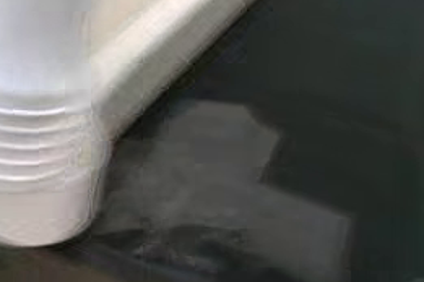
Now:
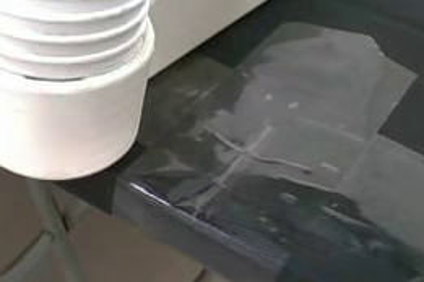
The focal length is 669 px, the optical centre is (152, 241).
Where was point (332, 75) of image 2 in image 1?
[220, 140]
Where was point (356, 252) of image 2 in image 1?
[257, 272]
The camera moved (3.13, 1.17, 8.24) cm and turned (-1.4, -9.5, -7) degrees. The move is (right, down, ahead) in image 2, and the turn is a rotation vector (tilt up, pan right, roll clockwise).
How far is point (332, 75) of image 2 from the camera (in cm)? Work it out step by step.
In image 1: (220, 140)
Lens distortion: small
Without the rotation = (220, 140) rotated by (1.4, 9.5, 7) degrees = (349, 136)
Shift in y = 136 - 75 = 61 px
Pixels from centre = 136 - 241 = -105 px
Depth = (focal length * move down - pixels from centre * move ahead) / shift = (669 * 1.17 - (-105) * 8.24) / 61 = (782.73 - (-865.2)) / 61 = 1647.93 / 61 = 27.0 cm
